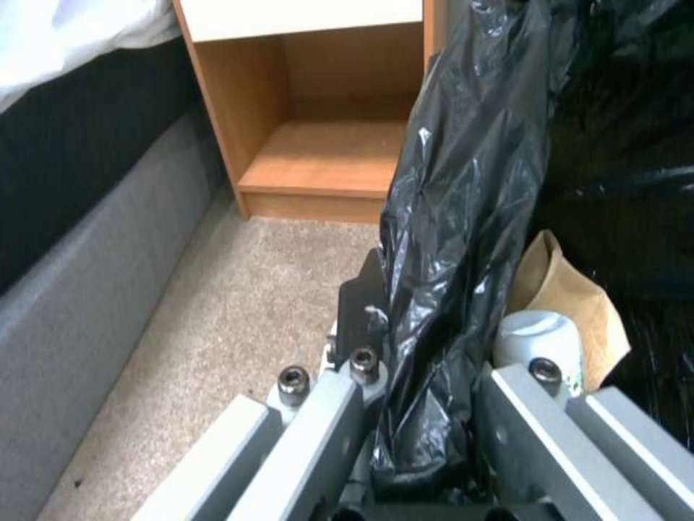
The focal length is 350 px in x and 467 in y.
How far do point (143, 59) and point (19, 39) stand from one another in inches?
7.05

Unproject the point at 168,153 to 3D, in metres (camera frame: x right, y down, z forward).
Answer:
(-0.320, -0.152, 0.634)

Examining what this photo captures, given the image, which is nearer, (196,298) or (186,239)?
(196,298)

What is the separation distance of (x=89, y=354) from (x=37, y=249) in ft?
0.430

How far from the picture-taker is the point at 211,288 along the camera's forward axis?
0.642m

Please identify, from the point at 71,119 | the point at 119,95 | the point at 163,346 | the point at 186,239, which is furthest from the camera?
the point at 186,239

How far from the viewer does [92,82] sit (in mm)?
453

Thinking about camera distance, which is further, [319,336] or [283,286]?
[283,286]

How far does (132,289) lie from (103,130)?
0.620 feet

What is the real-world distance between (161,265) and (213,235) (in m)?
0.121

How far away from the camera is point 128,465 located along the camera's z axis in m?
0.464

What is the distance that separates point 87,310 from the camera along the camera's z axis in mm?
482

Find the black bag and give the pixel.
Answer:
(447, 218)

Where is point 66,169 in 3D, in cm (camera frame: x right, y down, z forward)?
(-35.1, -9.0, 43.8)

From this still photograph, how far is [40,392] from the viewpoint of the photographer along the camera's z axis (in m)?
0.427

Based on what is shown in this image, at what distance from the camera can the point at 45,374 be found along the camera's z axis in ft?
1.414

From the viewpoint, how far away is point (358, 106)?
0.826 meters

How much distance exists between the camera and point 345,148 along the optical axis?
2.374 feet
